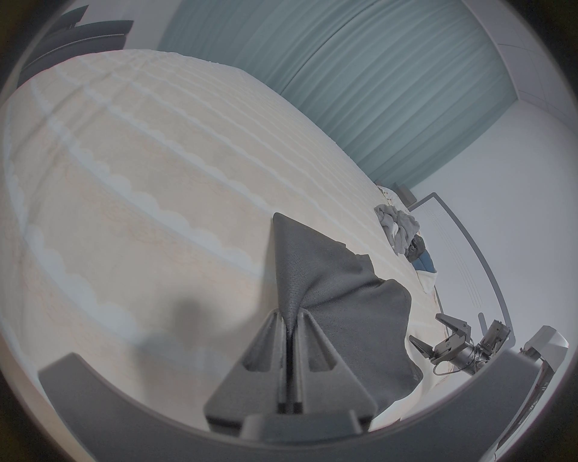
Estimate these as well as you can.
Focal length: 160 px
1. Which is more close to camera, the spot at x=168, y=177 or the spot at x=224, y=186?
The spot at x=168, y=177.
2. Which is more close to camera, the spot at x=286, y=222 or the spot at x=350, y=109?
The spot at x=286, y=222.
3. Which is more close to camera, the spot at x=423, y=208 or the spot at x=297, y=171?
The spot at x=297, y=171.
